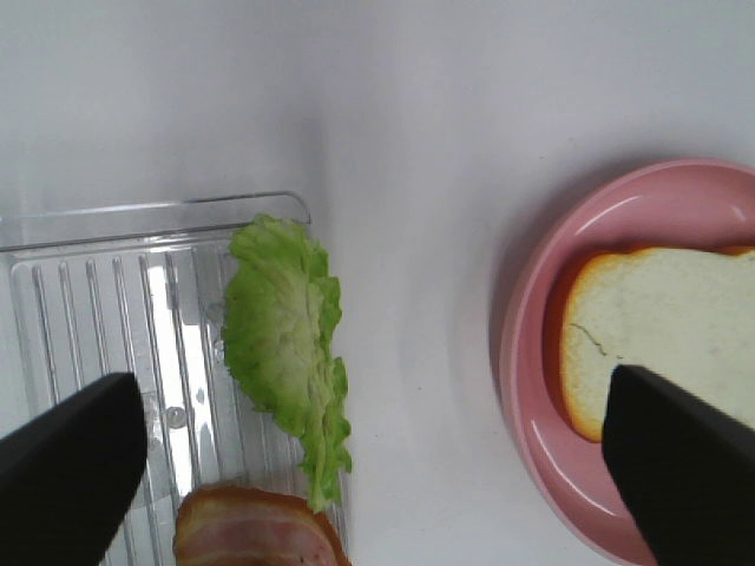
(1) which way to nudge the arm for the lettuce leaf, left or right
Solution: left
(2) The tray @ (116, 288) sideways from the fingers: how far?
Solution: 11.5 cm to the left
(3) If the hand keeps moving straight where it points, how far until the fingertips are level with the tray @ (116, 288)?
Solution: 14.3 cm
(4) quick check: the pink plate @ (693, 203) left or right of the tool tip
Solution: right
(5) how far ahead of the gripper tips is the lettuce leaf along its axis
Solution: 12.2 cm
